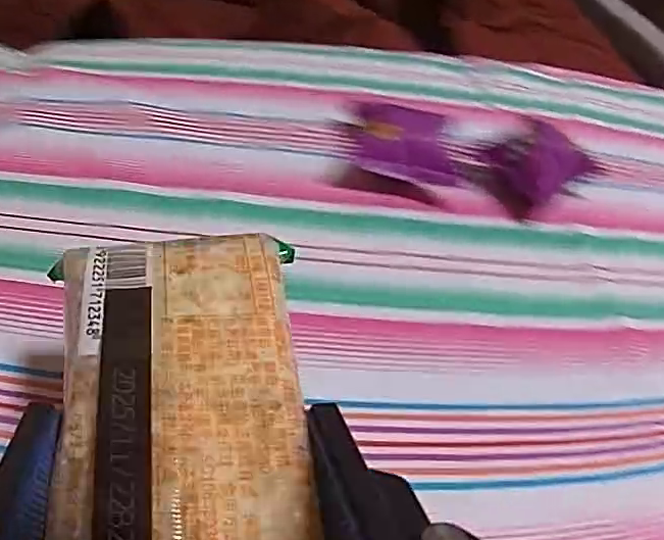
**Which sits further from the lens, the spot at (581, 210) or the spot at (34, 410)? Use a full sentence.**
When the spot at (34, 410) and the spot at (581, 210) are compared by camera distance, the farther is the spot at (581, 210).

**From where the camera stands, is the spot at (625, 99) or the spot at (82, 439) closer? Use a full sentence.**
Depth-wise, of the spot at (625, 99) and the spot at (82, 439), the nearer is the spot at (82, 439).

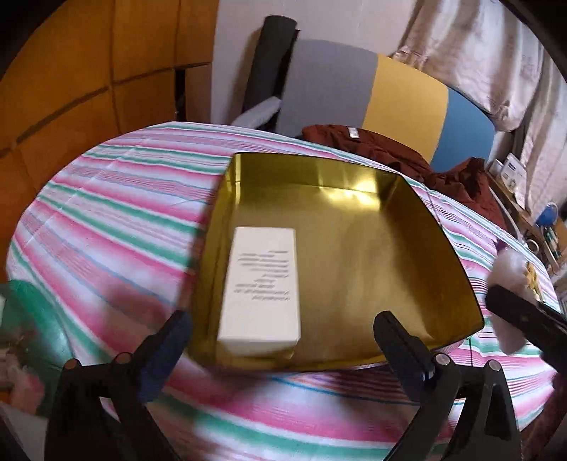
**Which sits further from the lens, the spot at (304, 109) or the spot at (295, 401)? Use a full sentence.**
When the spot at (295, 401) and the spot at (304, 109) are compared by camera distance, the farther is the spot at (304, 109).

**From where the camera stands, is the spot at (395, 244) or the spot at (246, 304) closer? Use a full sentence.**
Depth-wise, of the spot at (395, 244) and the spot at (246, 304), the nearer is the spot at (246, 304).

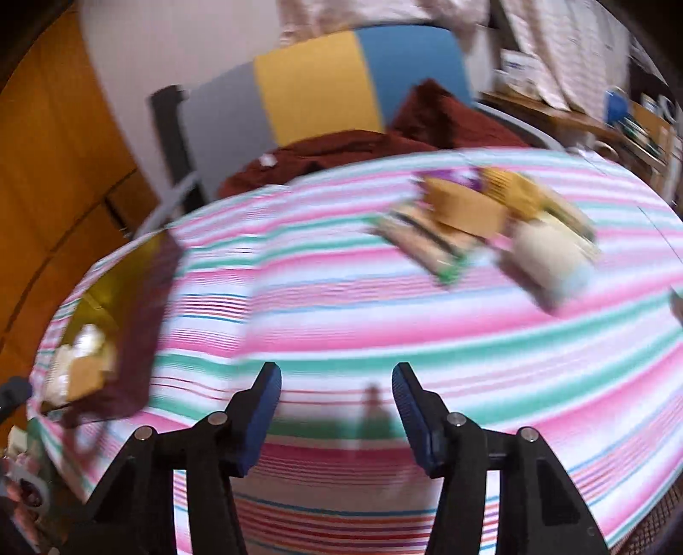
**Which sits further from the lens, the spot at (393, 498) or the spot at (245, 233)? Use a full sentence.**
When the spot at (245, 233) and the spot at (393, 498) are compared by camera distance, the farther is the spot at (245, 233).

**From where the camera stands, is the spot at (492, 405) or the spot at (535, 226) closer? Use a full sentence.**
Depth-wise, of the spot at (492, 405) and the spot at (535, 226), the nearer is the spot at (492, 405).

